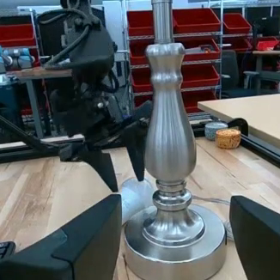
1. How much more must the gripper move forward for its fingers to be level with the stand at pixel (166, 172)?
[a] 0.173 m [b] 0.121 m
a
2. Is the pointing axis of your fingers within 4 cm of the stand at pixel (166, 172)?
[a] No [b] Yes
a
